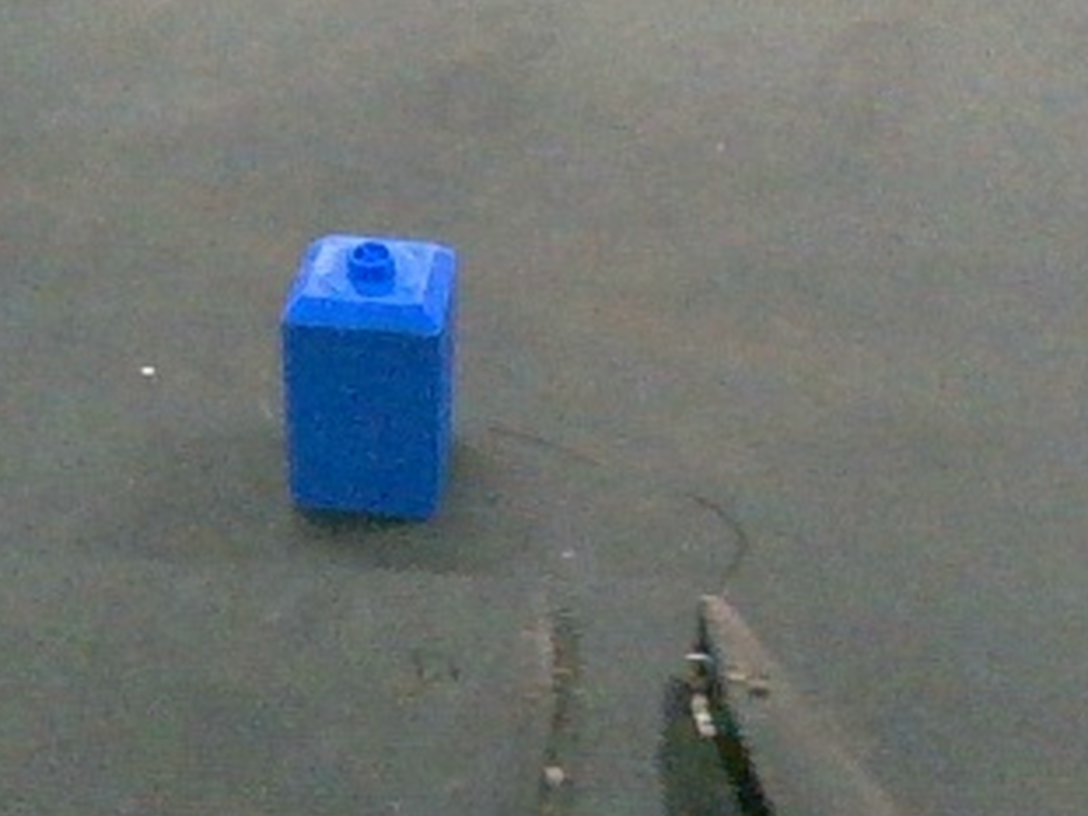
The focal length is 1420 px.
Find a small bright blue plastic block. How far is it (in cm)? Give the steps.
Position in the image: (369, 323)
Opposite edges: (365, 512), (372, 239)
Apparent size = √((372 - 365)² + (512 - 239)²) = 273 px
Real size ≈ 8.2 cm
Depth = focal length × real size / apparent size = 1420 × 8.2 / 273 = 42.7 cm
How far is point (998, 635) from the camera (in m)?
0.394
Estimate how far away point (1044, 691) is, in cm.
37.7
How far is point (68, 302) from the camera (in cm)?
52.6
